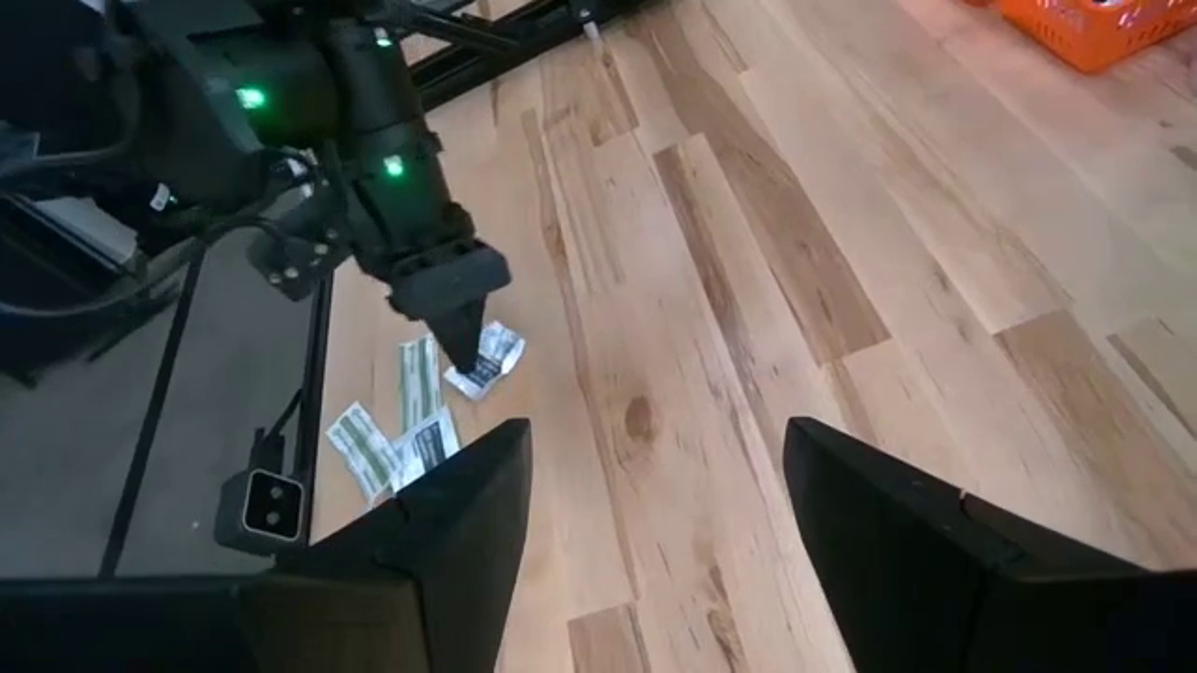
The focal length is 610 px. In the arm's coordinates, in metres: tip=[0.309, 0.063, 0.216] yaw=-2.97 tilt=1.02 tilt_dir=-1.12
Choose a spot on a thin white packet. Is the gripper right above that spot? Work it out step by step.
Thin white packet: at (500, 344)
Where the gripper would land: (834, 627)
Gap right in the image ≈ -0.190 m
Gap up in the image ≈ 0.196 m
Image right, in the arm's axes = (cos(yaw), sin(yaw)) = (cos(-2.97), sin(-2.97)) = (-0.985, -0.171)
Image up, in the arm's axes = (-sin(yaw), cos(yaw)) = (0.171, -0.985)
Move = gap right × image right + gap up × image up = -0.190 × (-0.985, -0.171) + 0.196 × (0.171, -0.985) = (0.221, -0.161) m
Target = tip + move = (0.309, 0.063) + (0.221, -0.161) = (0.530, -0.098) m
Distance to move = √(0.221² + (-0.161)²) = 0.273 m
Lined up (within 0.02 m)? 0.273 ≥ 0.02, so no
